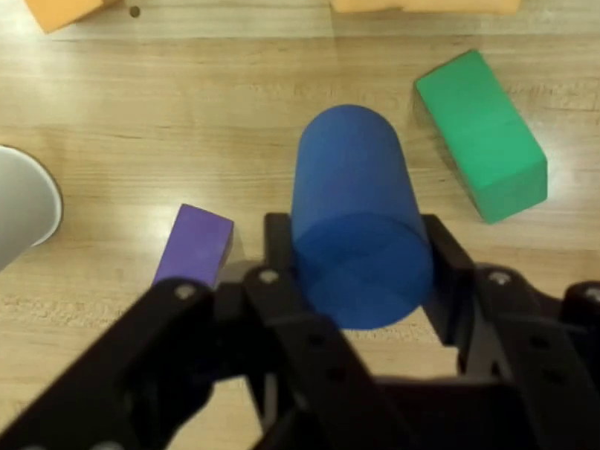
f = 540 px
Would carrying the blue cylinder to the green wedge move it farther from the camera or closer to the camera? -> Farther
Horizontal direction for moving the green wedge to the blue cylinder? (left/right) -> Left
